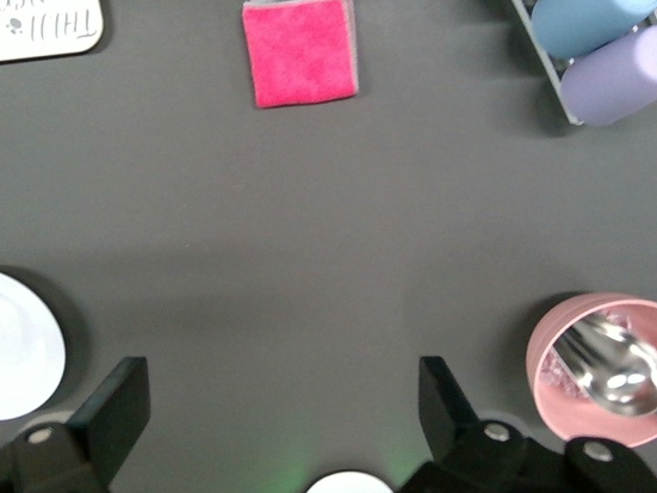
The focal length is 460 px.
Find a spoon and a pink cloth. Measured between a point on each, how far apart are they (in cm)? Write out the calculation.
Spoon: at (619, 369), depth ≈ 54.4 cm
Pink cloth: at (301, 32), depth ≈ 51.8 cm
Gap in the image plane ≈ 54.3 cm
Depth gap = 54.4 − 51.8 = 2.6 cm
Distance = √(gap in the image plane² + depth gap²) = √(54.3² + 2.6²) = 54.4 cm
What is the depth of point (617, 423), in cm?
57.8
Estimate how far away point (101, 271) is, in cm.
60.8
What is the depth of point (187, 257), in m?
0.601
